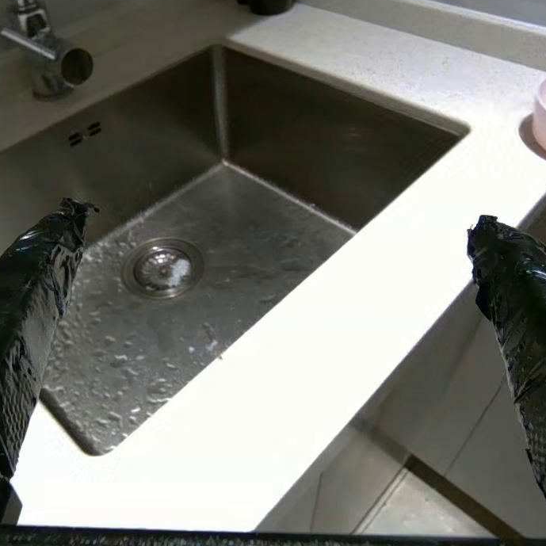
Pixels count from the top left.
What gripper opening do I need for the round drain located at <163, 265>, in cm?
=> 11.2
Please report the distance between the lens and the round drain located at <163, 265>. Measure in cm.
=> 73.8
